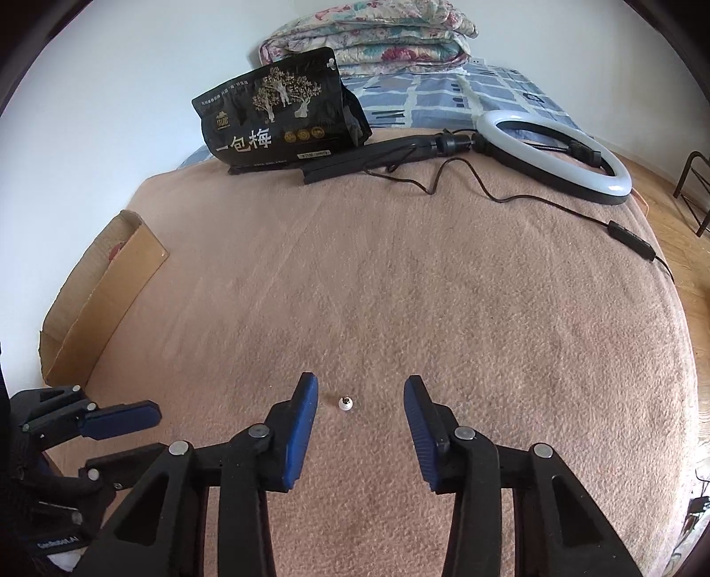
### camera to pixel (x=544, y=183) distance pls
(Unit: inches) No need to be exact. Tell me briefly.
The camera is 9 inches from pixel (x=544, y=183).

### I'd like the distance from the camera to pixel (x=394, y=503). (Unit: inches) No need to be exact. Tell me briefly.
Approximately 5 inches.

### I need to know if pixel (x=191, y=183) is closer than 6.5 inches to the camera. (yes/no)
no

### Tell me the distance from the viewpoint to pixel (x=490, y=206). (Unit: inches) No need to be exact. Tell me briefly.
I'd say 9 inches.

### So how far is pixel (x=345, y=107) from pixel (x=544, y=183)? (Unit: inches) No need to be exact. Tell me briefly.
I get 10 inches.

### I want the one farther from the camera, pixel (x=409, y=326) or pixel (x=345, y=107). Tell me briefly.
Pixel (x=345, y=107) is the more distant one.

